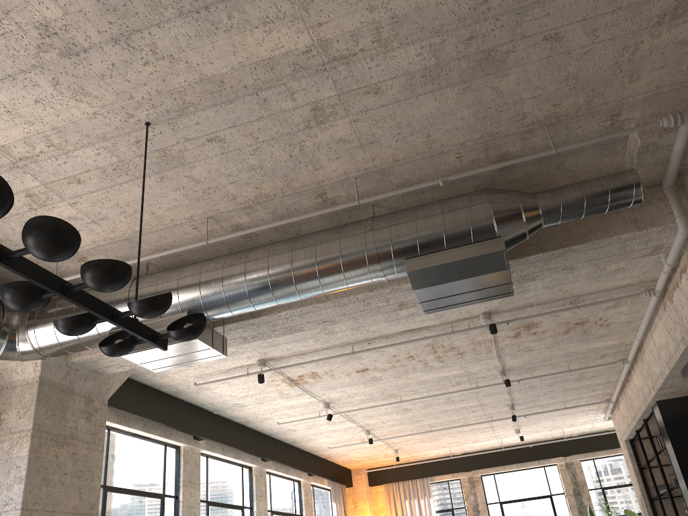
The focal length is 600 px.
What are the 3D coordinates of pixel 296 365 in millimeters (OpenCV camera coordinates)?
(-543, 1235, 6825)

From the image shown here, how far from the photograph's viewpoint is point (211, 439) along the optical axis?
8.33m

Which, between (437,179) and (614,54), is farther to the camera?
(437,179)

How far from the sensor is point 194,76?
316cm

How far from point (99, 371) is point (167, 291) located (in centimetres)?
176

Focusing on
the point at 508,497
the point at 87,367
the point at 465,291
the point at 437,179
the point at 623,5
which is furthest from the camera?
the point at 508,497

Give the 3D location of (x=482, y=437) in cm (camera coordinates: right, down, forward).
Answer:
(293, 379, 1258)

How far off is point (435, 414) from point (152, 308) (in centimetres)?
837

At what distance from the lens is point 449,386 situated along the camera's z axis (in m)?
8.69

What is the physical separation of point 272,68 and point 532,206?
1899 millimetres

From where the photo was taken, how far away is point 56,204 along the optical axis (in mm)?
4028

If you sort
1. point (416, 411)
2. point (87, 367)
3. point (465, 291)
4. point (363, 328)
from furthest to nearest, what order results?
point (416, 411), point (363, 328), point (87, 367), point (465, 291)

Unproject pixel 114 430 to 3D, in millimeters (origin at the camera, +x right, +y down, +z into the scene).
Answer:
(-2610, 1960, 6778)

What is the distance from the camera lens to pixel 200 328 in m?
2.89

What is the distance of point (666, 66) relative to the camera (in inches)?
137

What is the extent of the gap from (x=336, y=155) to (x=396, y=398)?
19.3 feet

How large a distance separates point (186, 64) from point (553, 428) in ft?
38.5

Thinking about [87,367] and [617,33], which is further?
[87,367]

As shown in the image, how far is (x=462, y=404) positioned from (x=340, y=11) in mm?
7957

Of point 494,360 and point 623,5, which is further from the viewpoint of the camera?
point 494,360

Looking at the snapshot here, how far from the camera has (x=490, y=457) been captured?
13904 mm

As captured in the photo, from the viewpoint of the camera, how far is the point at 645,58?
340cm

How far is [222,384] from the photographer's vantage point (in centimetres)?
746
